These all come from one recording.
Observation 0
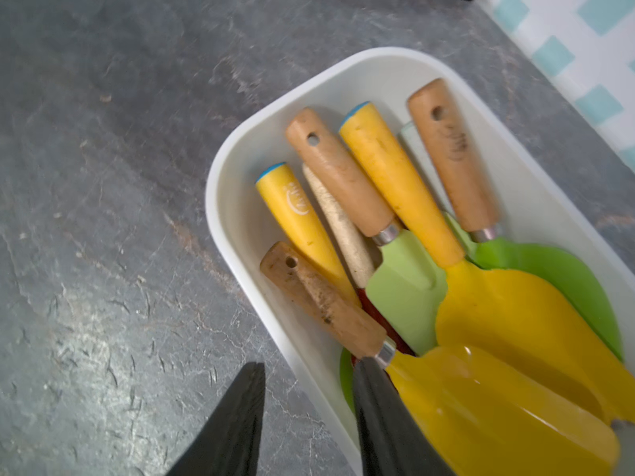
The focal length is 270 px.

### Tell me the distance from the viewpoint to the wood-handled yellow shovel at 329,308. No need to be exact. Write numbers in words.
six inches

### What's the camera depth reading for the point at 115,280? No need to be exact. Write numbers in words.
seven inches

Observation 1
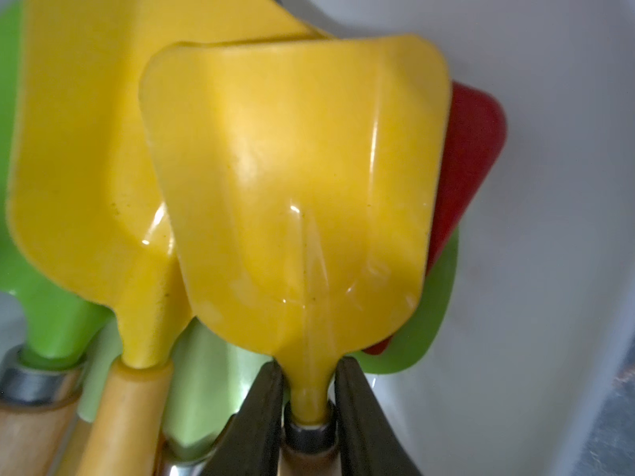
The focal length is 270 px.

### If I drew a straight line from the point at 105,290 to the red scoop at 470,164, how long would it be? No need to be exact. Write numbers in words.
five inches

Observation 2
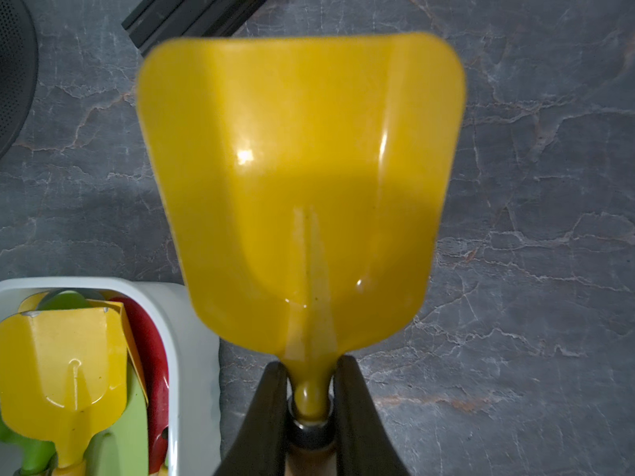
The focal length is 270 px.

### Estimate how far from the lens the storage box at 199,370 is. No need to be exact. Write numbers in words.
six inches

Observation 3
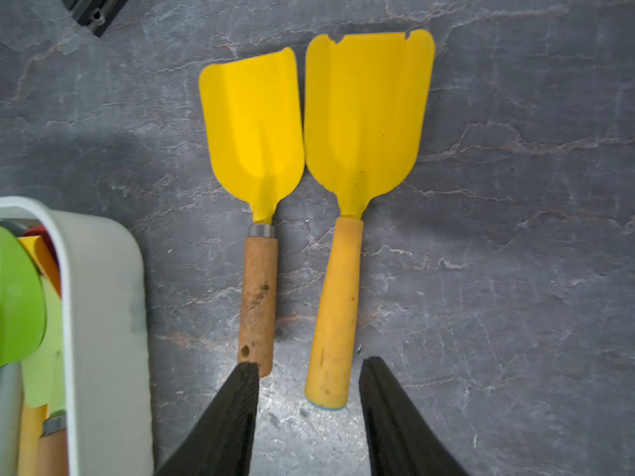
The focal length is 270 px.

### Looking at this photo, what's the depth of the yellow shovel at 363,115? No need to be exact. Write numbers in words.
six inches

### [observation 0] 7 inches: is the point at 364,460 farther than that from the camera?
no

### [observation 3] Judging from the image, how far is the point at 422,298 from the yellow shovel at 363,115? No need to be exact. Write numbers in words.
four inches

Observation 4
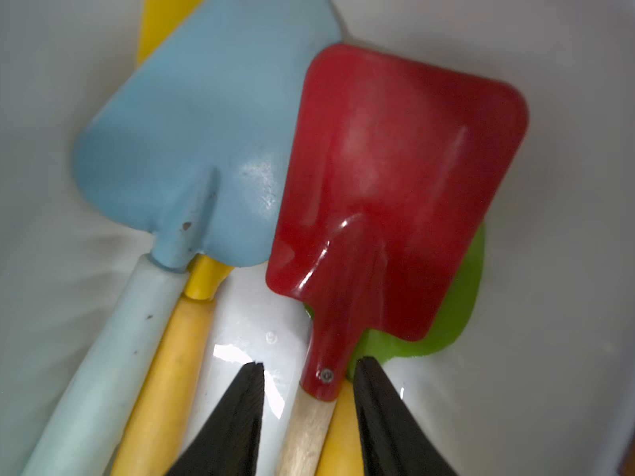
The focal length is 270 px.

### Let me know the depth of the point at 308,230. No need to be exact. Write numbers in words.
four inches

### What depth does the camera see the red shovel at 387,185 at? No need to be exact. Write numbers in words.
four inches

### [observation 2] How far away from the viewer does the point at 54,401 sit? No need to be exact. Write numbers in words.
seven inches

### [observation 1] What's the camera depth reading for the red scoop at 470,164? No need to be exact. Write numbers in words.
three inches

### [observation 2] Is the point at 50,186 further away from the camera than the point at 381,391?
yes

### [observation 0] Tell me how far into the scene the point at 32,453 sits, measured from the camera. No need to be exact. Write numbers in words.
six inches

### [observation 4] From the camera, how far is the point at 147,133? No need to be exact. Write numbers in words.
three inches

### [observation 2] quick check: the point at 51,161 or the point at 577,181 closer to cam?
the point at 577,181

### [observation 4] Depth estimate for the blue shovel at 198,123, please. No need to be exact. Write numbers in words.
four inches

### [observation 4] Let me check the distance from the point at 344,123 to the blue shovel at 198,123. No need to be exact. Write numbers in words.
two inches

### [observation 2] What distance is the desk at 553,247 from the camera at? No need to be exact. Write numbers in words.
seven inches

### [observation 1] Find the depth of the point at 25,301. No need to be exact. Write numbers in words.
three inches

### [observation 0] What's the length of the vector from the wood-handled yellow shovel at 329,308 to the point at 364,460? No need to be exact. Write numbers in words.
three inches

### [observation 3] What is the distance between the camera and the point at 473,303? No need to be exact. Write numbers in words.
six inches

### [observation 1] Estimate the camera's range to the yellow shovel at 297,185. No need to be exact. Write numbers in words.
three inches

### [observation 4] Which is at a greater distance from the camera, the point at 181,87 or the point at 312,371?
the point at 312,371

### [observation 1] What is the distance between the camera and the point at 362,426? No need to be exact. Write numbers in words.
three inches

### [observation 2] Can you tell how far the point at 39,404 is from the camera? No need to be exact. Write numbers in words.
seven inches

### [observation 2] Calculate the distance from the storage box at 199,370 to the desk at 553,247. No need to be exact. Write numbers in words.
nine inches

